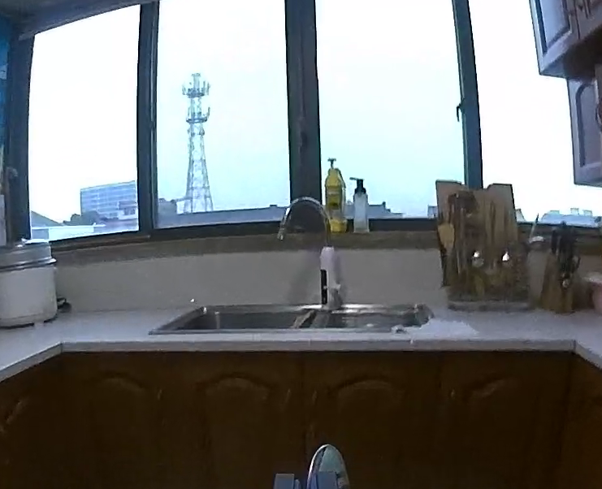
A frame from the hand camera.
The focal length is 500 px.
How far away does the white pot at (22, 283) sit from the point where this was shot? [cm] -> 120
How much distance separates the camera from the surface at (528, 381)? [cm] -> 87
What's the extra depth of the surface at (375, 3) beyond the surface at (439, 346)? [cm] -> 53
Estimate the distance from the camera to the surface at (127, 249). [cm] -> 140
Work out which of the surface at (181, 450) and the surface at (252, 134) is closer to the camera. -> surface at (181, 450)
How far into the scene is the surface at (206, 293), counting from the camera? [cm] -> 137
